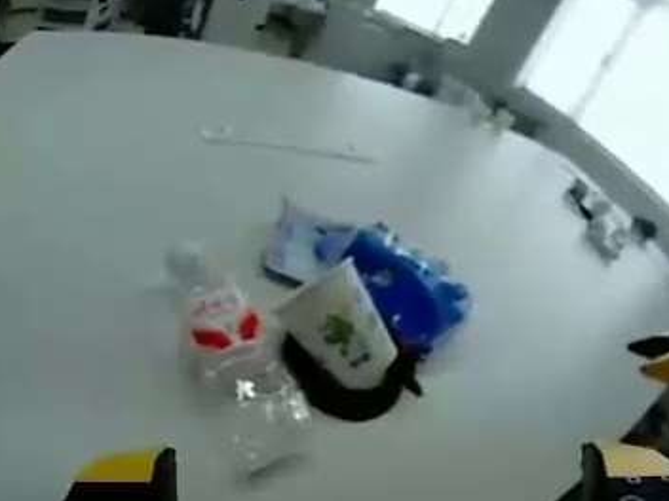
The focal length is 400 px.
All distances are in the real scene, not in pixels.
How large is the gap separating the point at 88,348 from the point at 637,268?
4.254ft

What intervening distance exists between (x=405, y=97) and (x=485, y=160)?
363 mm

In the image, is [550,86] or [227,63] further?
[550,86]

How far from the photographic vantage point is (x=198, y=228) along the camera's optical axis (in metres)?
0.394

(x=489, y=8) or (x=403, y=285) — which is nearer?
(x=403, y=285)

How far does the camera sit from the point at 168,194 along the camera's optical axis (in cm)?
41.8

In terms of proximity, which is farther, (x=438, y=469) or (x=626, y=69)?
(x=626, y=69)

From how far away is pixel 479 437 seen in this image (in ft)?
1.028

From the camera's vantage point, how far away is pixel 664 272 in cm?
111.9

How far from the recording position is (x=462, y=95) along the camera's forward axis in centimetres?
201.9

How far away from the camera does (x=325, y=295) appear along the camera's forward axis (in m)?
0.273

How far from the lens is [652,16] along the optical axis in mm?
1762

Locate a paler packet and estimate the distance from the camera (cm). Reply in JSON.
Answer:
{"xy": [299, 240], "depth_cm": 42.0}

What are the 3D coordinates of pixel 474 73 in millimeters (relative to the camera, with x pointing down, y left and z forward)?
(-1357, -1019, 2705)

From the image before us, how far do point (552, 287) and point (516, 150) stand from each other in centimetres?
89.3

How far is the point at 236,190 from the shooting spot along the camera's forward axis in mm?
469

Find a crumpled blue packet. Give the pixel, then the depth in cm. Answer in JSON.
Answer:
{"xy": [401, 281], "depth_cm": 37.4}

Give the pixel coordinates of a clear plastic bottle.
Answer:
(229, 355)

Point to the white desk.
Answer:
[23, 192]

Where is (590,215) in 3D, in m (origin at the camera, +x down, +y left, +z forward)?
(-0.124, -0.793, 1.078)

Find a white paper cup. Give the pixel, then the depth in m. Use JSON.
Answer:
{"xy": [335, 325], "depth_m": 0.274}

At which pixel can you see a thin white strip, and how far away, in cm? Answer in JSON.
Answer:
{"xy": [287, 147], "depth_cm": 60.8}

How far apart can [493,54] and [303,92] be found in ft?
8.891
